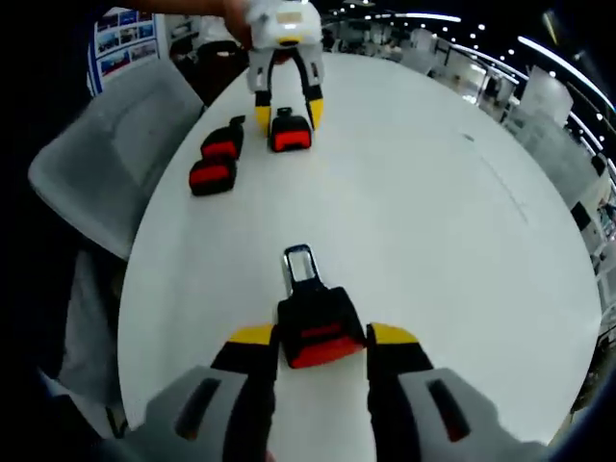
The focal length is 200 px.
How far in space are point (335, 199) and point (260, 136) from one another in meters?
0.168

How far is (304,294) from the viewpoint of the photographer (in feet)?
0.428

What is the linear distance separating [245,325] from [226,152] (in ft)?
0.642

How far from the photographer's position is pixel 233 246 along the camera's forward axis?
0.553ft

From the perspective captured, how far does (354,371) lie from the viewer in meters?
0.118

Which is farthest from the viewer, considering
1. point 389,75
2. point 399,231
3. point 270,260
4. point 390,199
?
point 389,75

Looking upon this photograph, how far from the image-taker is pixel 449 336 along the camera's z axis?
0.128 metres

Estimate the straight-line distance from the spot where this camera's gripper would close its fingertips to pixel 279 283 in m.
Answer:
0.048

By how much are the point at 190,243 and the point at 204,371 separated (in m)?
0.145

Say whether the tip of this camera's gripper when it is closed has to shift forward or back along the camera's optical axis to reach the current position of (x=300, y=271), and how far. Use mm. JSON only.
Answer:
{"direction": "forward", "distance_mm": 33}

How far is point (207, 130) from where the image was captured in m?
0.293

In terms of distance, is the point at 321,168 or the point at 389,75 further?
the point at 389,75

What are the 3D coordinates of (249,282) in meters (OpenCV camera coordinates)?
(-0.051, 0.037, 0.152)

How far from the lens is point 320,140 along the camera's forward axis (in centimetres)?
26.7

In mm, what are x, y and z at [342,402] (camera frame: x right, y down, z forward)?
(19, 115, 104)

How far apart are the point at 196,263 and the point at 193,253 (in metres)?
0.011

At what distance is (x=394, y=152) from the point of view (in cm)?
26.0

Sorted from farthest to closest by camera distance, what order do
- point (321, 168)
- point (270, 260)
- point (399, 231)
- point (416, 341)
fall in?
point (321, 168), point (399, 231), point (270, 260), point (416, 341)

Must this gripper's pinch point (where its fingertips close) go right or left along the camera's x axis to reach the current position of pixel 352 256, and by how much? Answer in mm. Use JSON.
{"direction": "right", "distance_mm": 28}

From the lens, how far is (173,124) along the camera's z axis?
29.1 cm

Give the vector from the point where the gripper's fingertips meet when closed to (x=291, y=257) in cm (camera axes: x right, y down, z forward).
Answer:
(-2.3, -4.4, 4.0)

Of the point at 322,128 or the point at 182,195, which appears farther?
the point at 322,128

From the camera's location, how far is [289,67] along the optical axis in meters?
0.628

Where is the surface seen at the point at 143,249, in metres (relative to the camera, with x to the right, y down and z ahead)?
(-0.182, 0.015, 0.161)

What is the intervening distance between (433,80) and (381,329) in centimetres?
158.9

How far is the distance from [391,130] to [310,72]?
0.173m

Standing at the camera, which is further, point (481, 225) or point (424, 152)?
point (424, 152)
